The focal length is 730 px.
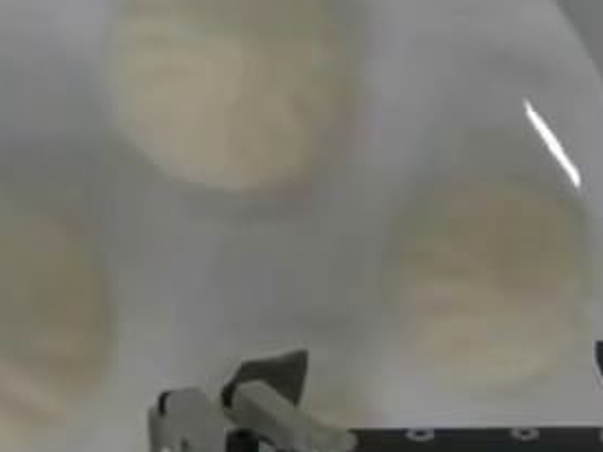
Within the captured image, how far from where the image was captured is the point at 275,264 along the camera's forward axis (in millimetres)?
264

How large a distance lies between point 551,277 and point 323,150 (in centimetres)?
10.3

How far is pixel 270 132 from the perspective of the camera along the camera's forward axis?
262mm

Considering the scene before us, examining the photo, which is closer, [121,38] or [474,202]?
[121,38]

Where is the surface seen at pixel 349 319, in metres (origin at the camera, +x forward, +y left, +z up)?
(0.270, -0.019, -0.034)

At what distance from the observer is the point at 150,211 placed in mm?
255

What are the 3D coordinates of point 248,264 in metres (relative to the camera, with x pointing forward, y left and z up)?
(0.262, 0.017, -0.013)

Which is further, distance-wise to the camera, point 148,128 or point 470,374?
point 470,374

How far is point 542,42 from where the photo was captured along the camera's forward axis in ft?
0.861

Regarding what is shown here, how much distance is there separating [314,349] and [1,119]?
0.128m

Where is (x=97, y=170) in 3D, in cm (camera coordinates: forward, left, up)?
(25.1, 6.5, 1.9)

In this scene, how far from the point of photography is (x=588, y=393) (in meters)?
0.281

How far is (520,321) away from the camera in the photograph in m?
0.279

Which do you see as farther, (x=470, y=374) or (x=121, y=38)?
(x=470, y=374)

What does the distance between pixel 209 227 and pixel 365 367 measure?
77 mm

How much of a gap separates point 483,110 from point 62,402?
17.8 cm

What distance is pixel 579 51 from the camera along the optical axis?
0.860ft

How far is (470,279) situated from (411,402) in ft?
0.171

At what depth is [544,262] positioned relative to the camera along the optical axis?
10.90 inches

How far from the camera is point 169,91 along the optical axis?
0.253 metres
